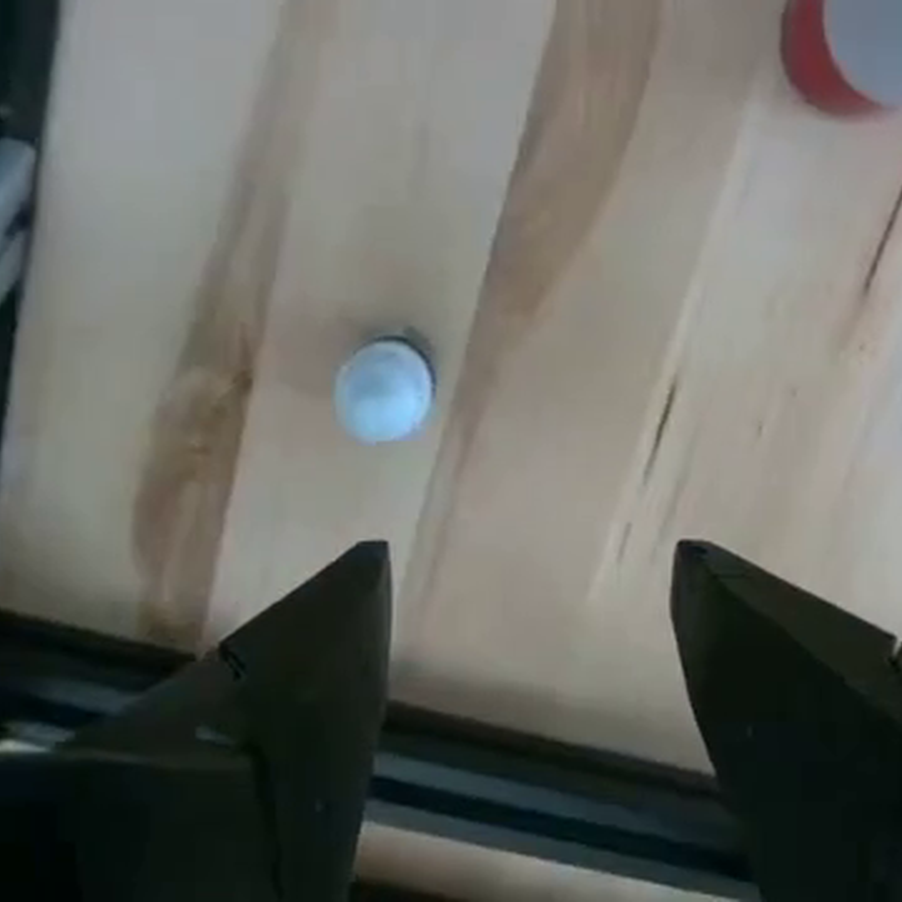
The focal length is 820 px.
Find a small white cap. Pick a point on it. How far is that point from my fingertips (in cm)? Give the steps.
Where the fingertips would meet: pixel (551, 582), depth ≈ 10.9 cm
Small white cap: pixel (384, 389), depth ≈ 15.2 cm
Ahead = object depth − fingertip depth = 15.2 − 10.9 = 4.3 cm
Right of the fingertips ≈ -2.7 cm
Down from the fingertips ≈ -2.9 cm
Straight-line distance = √(ahead² + right² + down²) = √(4.3² + (-2.7)² + (-2.9)²) = 5.8 cm
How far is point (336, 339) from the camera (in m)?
0.181
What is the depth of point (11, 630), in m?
0.193
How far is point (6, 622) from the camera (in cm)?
19.4
